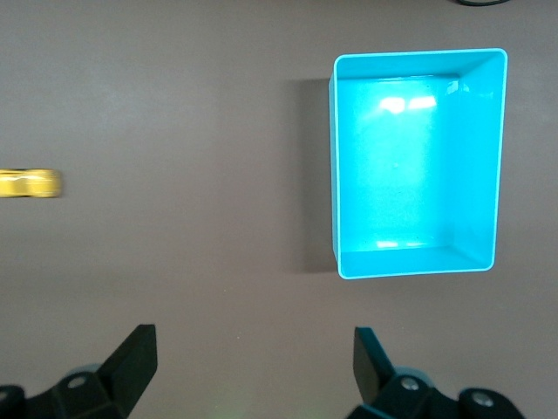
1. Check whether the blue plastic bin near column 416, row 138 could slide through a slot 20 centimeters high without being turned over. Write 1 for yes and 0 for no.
1
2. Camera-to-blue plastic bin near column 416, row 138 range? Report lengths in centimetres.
It's about 58 centimeters away.
